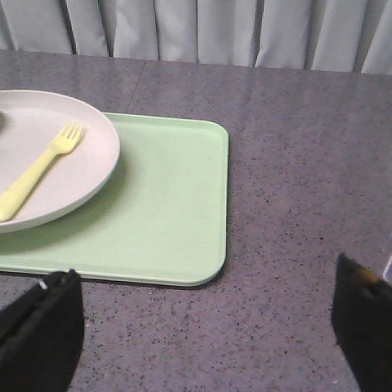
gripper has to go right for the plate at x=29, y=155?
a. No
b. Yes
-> a. No
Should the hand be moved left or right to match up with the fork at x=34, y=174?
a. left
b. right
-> a. left
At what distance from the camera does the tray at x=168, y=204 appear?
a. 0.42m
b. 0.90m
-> a. 0.42m
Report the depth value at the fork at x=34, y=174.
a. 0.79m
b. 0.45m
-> b. 0.45m
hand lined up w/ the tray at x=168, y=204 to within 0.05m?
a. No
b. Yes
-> a. No
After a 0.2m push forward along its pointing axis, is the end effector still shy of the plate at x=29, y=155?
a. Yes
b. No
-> a. Yes
